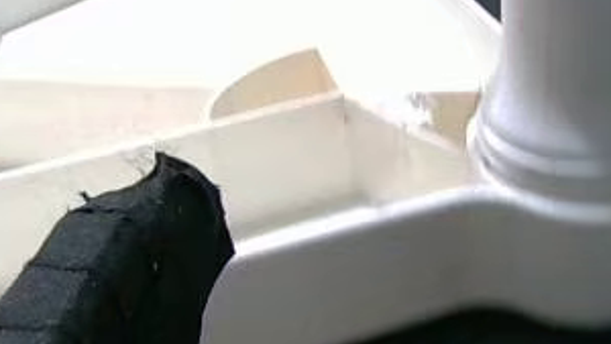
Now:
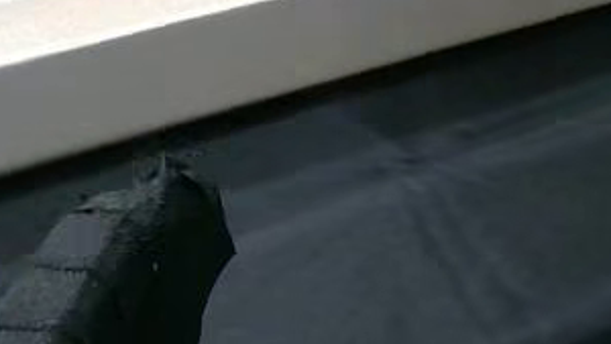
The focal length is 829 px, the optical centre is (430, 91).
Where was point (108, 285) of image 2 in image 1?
on the gripper
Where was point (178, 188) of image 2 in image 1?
on the gripper
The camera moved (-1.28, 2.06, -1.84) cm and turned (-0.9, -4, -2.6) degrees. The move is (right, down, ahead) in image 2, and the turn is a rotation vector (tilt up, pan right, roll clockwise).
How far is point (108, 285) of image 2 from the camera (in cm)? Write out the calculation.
In image 1: it moves with the camera, so can't triangulate
Estimated depth ≈ 7.4 cm
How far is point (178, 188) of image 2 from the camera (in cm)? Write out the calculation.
In image 1: it moves with the camera, so can't triangulate
Estimated depth ≈ 9.2 cm
